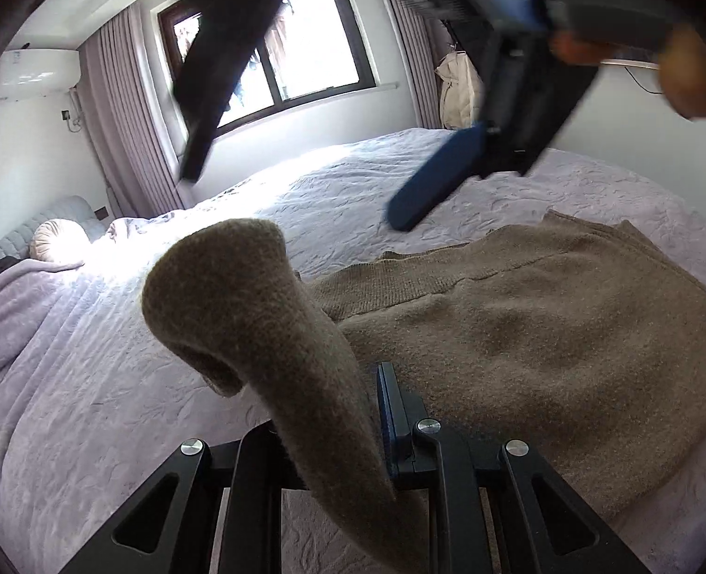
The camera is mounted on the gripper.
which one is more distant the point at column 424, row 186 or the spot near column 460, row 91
The spot near column 460, row 91
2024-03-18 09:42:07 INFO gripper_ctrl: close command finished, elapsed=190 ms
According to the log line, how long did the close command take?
The close command took 190 ms.
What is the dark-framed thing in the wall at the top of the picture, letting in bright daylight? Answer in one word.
Window
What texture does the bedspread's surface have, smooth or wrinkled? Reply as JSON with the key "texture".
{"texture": "wrinkled"}
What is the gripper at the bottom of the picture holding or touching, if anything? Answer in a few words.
Part of a brown knitted garment
